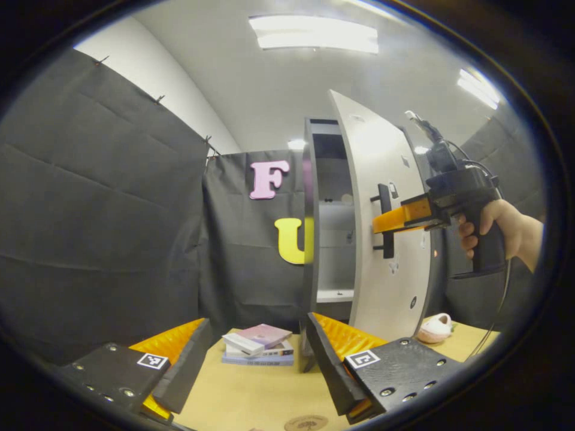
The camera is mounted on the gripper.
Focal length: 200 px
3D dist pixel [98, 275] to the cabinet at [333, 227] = 1.02 m
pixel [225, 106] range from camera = 2.31 m
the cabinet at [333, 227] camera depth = 0.83 m
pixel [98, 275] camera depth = 0.42 m
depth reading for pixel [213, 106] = 2.29 m
